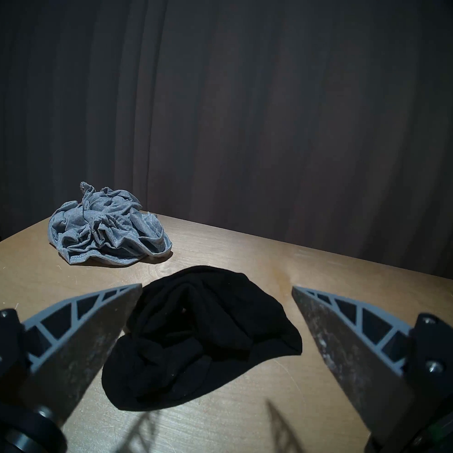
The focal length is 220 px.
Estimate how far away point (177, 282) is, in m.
0.200
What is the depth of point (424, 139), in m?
0.720
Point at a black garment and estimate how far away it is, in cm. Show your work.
Location: (203, 324)
Edge pixels: (166, 277), (213, 389)
Size in pixels = √((213 − 166)² + (389 − 277)²) = 121 px
True size ≈ 10.8 cm
Distance = focal length × true size / size in pixels = 220 × 10.8 / 121 = 19.6 cm
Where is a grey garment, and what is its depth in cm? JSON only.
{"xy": [103, 227], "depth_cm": 30.4}
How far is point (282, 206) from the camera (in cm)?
99.9
